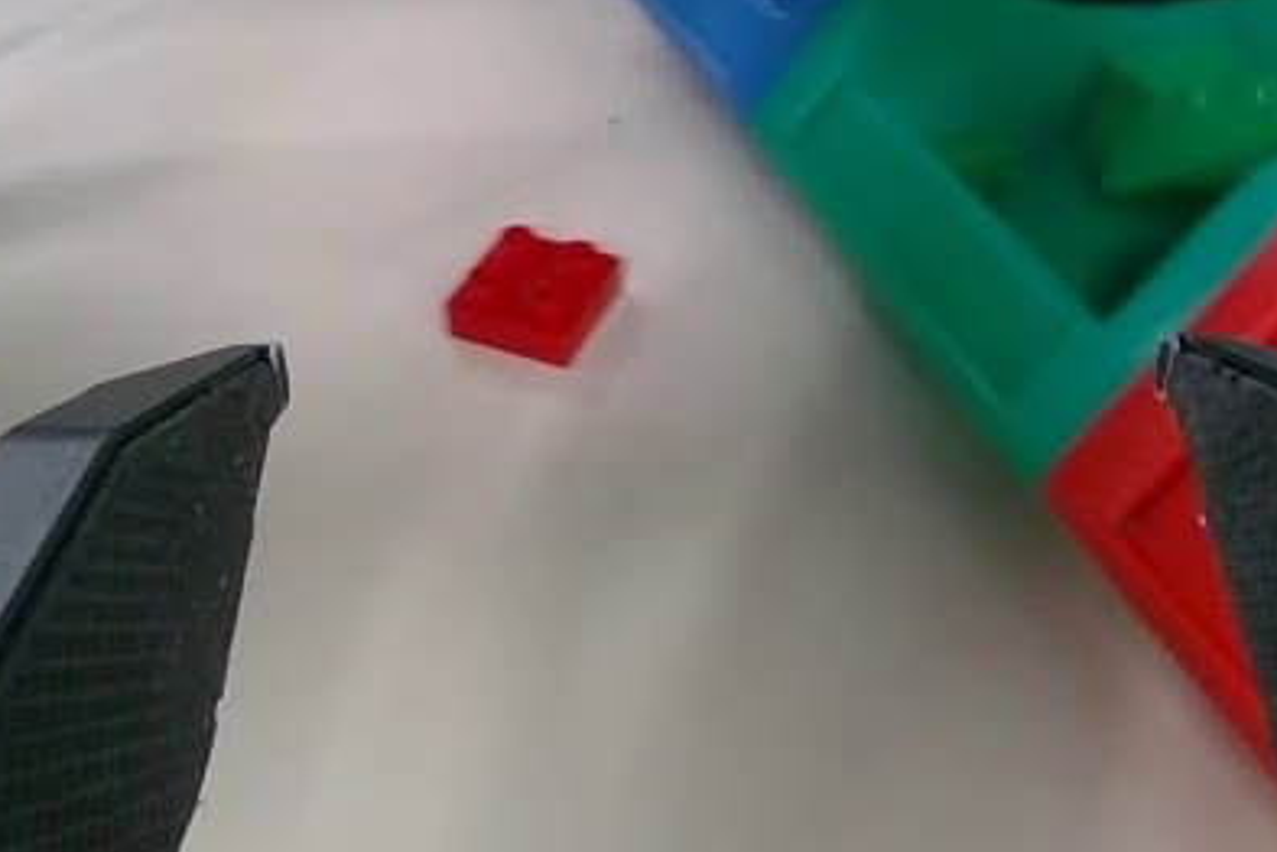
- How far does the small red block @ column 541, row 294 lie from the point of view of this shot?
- 29.5cm
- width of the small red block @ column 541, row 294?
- 3.4cm
